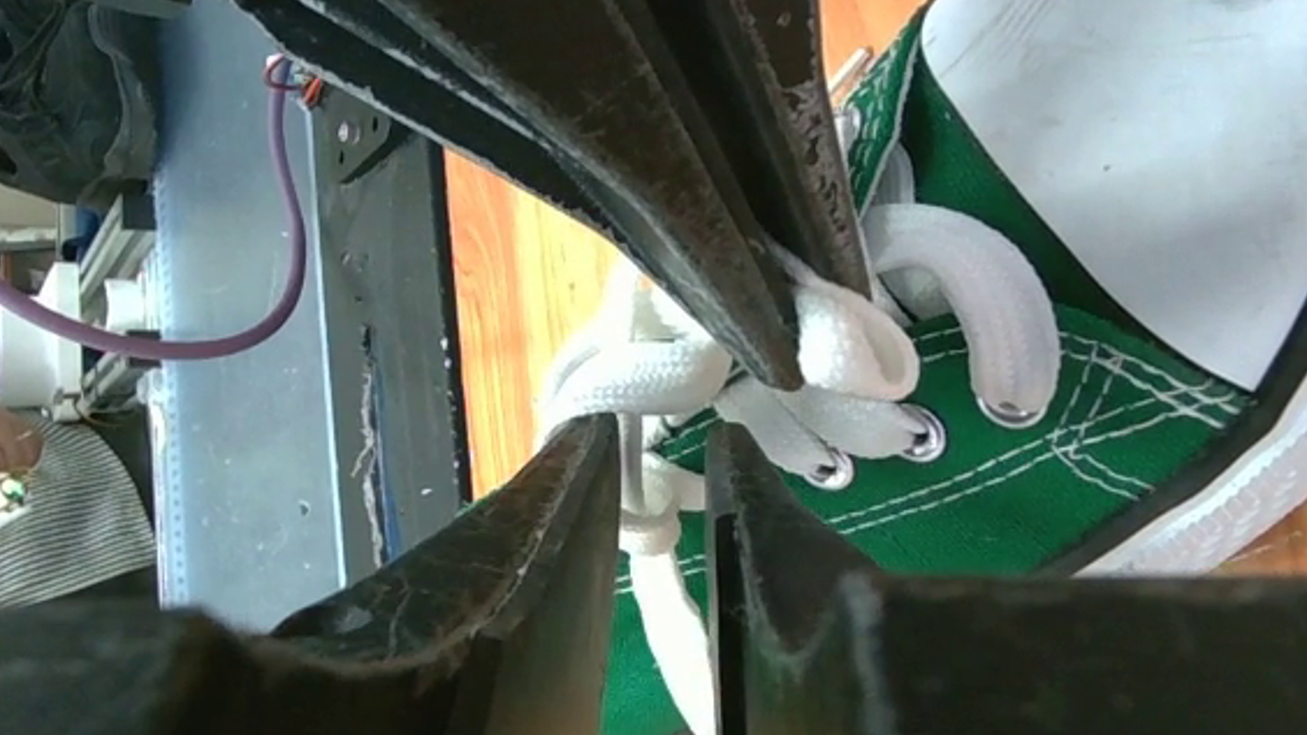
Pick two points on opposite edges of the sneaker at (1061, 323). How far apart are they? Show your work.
Actual span ≈ 8.3 cm
Edges: (853, 95), (1254, 535)
Span in the image = √((1254 − 853)² + (535 − 95)²) = 595 px
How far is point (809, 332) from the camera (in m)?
0.109
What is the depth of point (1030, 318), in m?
0.126
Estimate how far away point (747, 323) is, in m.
0.107
